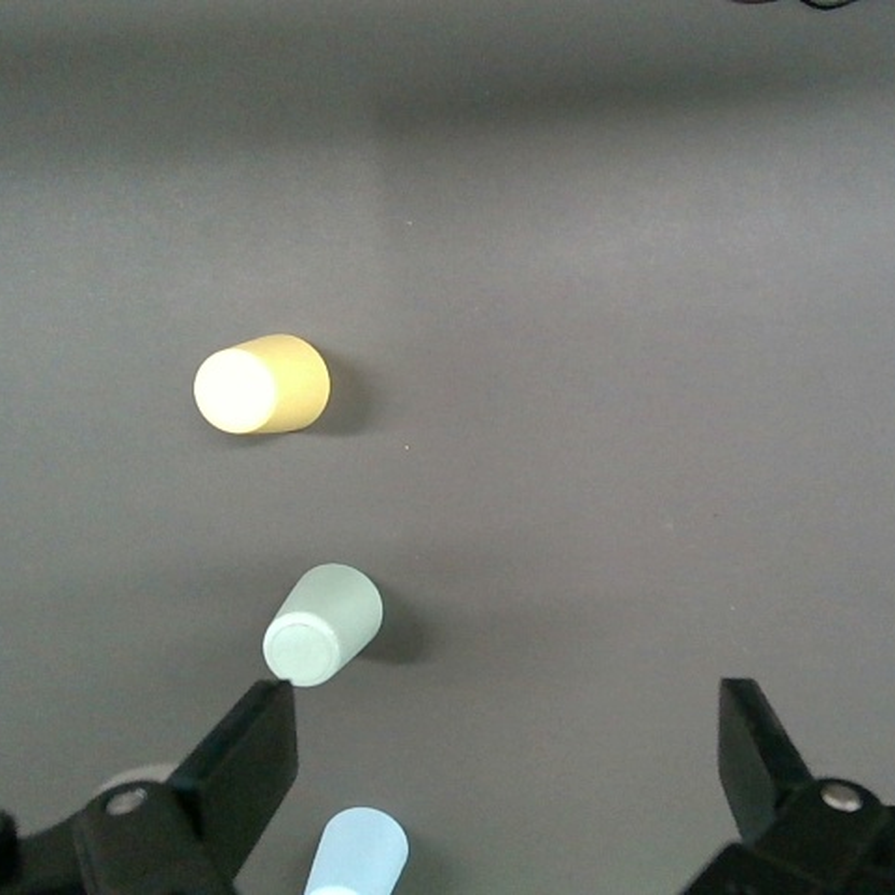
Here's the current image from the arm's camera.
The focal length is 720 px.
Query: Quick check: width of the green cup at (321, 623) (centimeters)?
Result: Around 6.6 centimeters.
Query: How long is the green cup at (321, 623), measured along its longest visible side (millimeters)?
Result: Around 102 millimeters.
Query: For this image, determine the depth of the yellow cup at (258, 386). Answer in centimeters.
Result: Around 48.1 centimeters.
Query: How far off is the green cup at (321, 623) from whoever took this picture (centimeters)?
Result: Around 50.1 centimeters.
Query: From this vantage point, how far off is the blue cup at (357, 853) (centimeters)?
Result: Around 57.9 centimeters.
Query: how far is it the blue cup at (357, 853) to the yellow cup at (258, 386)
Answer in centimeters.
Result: Around 38.3 centimeters.
